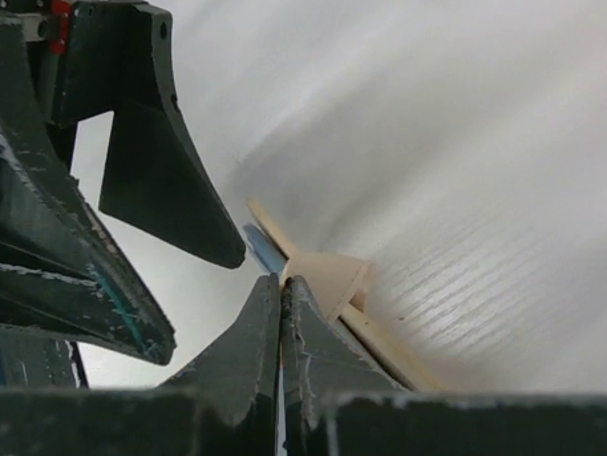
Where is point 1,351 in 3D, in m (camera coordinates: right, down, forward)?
(-0.195, 0.080, 0.365)

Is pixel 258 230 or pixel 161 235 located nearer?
pixel 161 235

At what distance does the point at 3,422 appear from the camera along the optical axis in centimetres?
3.2

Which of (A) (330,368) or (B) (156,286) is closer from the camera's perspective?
(A) (330,368)

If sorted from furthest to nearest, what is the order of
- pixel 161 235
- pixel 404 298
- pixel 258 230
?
pixel 258 230 → pixel 161 235 → pixel 404 298

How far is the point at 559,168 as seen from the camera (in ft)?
0.795

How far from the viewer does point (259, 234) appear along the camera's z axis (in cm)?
30.0

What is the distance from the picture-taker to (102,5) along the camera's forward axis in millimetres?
221

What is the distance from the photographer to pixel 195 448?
3.5 cm

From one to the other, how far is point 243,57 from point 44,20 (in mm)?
167

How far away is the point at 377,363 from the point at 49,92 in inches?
6.82

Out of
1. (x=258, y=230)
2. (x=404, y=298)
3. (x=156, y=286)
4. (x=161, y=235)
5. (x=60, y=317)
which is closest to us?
(x=60, y=317)

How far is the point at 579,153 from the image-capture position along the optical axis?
0.241m

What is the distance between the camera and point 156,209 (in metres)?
0.271

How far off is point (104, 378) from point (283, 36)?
225mm

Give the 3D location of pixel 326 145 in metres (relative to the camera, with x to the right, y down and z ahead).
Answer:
(0.012, -0.043, 0.303)

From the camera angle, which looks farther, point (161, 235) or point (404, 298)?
point (161, 235)

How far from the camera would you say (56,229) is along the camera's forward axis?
0.180 metres

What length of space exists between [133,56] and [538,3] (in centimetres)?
19.0

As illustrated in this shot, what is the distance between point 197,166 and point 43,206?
0.093 metres

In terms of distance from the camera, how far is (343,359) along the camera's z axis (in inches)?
3.56

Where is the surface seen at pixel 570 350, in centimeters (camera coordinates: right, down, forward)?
(10.0, 4.6, 21.8)

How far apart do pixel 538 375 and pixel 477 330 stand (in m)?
0.028
